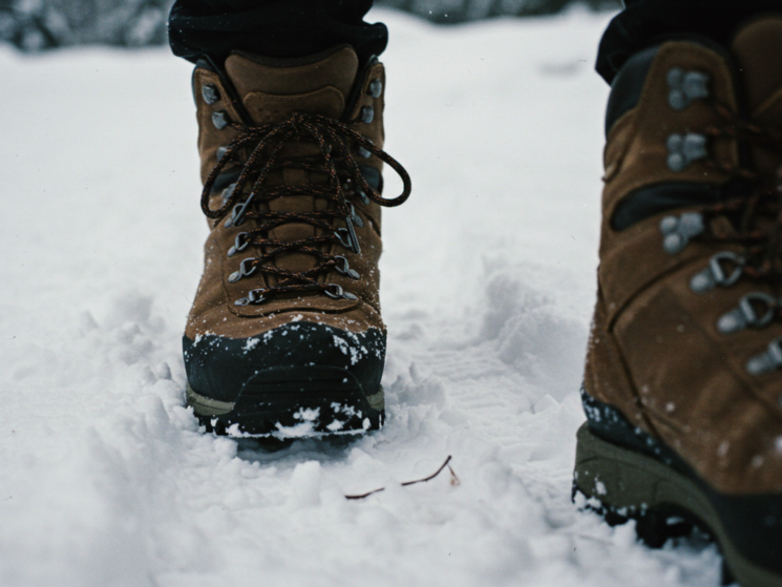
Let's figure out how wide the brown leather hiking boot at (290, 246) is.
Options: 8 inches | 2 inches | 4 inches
4 inches
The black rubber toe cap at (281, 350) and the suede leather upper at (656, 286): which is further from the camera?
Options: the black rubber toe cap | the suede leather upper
the black rubber toe cap
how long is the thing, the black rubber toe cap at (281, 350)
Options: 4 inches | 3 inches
4 inches
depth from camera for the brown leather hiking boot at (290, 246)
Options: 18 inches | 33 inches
18 inches
